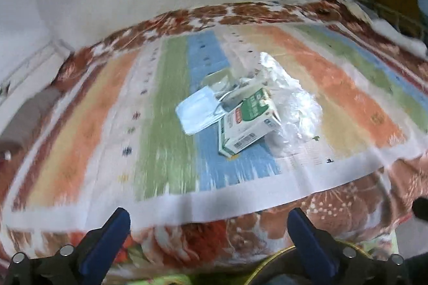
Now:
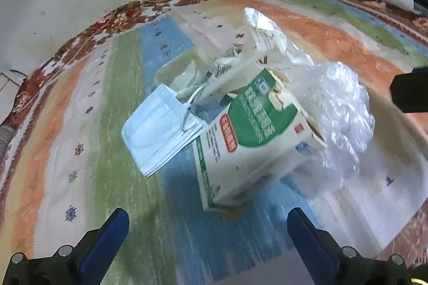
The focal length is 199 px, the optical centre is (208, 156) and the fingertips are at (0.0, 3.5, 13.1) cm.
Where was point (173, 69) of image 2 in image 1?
[213, 78]
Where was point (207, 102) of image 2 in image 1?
[230, 101]
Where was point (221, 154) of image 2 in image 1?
[232, 125]
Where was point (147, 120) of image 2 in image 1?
[193, 105]
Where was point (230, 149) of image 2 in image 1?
[238, 122]
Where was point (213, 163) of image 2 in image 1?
[228, 129]
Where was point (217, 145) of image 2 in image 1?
[231, 121]
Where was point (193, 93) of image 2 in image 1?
[223, 95]
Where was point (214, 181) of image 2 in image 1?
[227, 137]
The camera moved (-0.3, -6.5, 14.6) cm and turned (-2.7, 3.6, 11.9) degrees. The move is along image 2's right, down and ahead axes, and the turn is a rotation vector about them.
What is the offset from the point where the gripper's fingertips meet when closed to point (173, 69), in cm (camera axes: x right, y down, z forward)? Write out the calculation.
Match in image 1: (213, 78)
Lens distortion: too large to triangulate
Depth by eye ≈ 24.6 cm
Right of the camera ≈ -4.7 cm
Down from the camera ≈ -11.7 cm
From the fingertips = (right, down, depth) - fingertips = (-4.7, -11.7, 24.6) - (0.0, 3.5, 13.1) = (-4.7, -15.2, 11.5) cm
Between the fingers? no
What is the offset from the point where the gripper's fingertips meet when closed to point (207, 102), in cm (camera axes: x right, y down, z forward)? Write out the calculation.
Match in image 1: (230, 101)
Lens distortion: too large to triangulate
Depth by eye ≈ 21.2 cm
Right of the camera = (x - centre x) × depth / focal length = (207 - 208) × 21.2 / 199 = -0.1 cm
Down from the camera = (y - centre y) × depth / focal length = (102 - 156) × 21.2 / 199 = -5.8 cm
From the fingertips = (right, down, depth) - fingertips = (-0.1, -5.8, 21.2) - (0.0, 3.5, 13.1) = (-0.1, -9.3, 8.1) cm
Between the fingers? no
